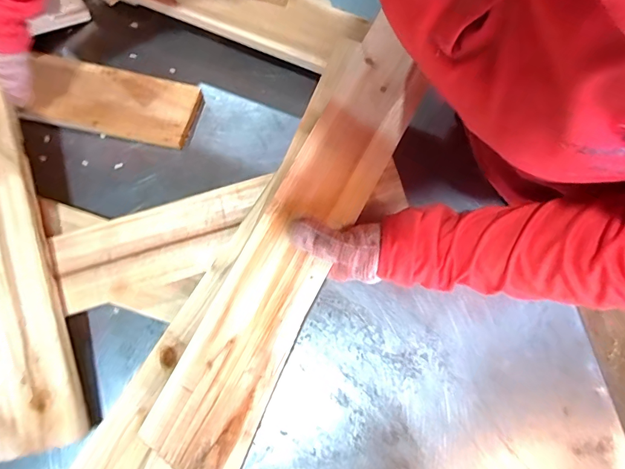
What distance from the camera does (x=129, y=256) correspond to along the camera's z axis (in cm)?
42.1

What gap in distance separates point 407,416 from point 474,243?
0.196 m

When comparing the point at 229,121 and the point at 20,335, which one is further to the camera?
the point at 229,121

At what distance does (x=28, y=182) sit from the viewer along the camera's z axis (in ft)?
1.322

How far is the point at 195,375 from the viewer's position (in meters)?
0.372

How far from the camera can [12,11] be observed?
348 mm

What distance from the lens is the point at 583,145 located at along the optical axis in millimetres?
197

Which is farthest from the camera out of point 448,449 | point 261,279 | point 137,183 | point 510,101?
point 137,183

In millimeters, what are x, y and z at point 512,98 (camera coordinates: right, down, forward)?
(103, -70, 210)

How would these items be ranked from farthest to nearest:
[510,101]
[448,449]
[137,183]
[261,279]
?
1. [137,183]
2. [448,449]
3. [261,279]
4. [510,101]

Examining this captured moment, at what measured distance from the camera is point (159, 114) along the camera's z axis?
0.481 meters

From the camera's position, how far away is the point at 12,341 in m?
0.390

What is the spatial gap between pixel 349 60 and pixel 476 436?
0.395m

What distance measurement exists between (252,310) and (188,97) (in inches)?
10.78

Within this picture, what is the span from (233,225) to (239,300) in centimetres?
8.3

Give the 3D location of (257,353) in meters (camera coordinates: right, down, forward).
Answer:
(-0.049, 0.106, 0.379)

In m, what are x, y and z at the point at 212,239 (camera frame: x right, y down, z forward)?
(-0.101, 0.004, 0.422)

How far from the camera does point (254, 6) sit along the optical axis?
1.515 ft

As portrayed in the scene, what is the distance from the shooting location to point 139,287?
42.2 cm

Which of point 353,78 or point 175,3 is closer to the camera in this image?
point 353,78

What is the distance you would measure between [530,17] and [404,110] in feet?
0.703

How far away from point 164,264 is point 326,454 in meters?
0.246

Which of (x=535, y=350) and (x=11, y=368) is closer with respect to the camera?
(x=11, y=368)
